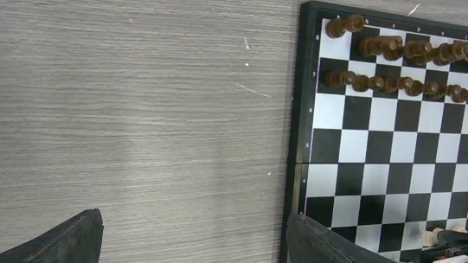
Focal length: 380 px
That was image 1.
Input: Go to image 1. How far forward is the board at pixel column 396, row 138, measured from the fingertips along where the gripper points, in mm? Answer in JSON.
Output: {"result_mm": 186}
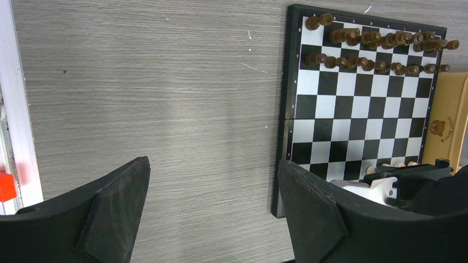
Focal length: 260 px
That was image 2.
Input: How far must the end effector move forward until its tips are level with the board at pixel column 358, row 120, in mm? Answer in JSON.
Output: {"result_mm": 173}
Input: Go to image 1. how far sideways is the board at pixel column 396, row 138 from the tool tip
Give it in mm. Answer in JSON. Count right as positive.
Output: {"right_mm": 203}
